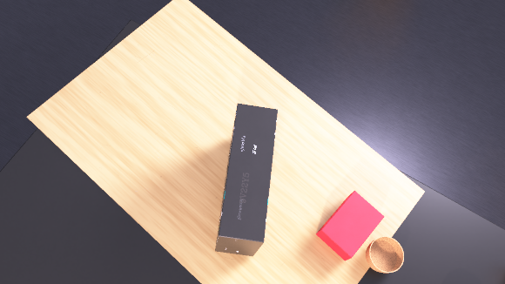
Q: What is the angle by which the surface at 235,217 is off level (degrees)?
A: About 0 degrees
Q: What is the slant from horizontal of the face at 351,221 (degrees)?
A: About 0 degrees
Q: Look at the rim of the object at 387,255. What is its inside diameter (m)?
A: About 0.05 m
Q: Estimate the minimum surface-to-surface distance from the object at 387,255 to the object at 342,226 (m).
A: About 0.01 m
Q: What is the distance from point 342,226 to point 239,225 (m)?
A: About 0.17 m
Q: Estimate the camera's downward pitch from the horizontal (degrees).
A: About 68 degrees
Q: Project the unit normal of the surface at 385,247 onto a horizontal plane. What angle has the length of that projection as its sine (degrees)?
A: About 1 degree
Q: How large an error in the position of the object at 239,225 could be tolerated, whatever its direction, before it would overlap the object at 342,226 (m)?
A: About 0.08 m
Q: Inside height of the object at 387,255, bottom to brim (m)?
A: About 0.02 m
